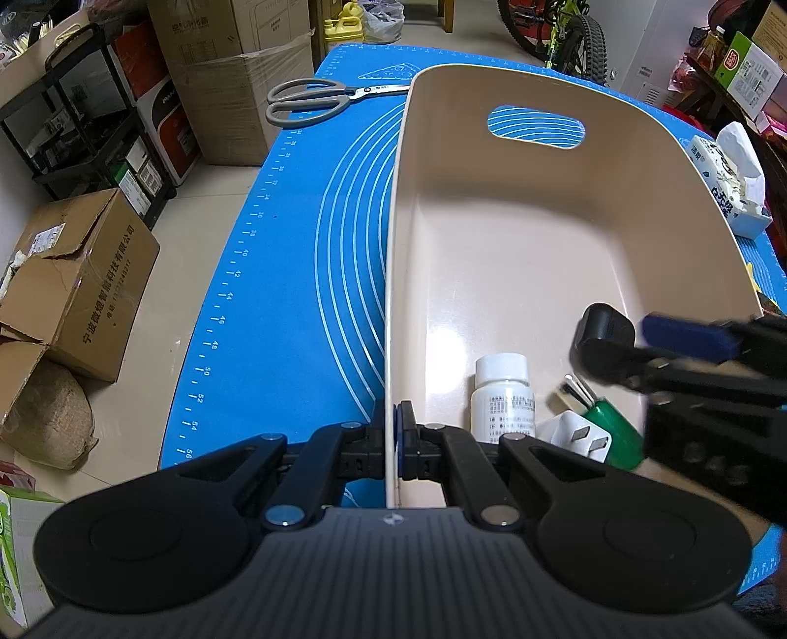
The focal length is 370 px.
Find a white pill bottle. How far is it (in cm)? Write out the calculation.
Position in the image: (501, 402)
Endpoints: (470, 398), (533, 397)
Span in pixels = sqrt((533 - 470)^2 + (398 - 397)^2) = 63 px
Real span ≈ 3.5 cm
Distance from the camera = focal length * real span / span in pixels = 370 * 3.5 / 63 = 20.6 cm
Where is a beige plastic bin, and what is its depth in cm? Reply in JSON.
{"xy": [506, 236], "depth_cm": 28.2}
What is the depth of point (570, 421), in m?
0.172
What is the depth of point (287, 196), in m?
0.298
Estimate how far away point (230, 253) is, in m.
0.272
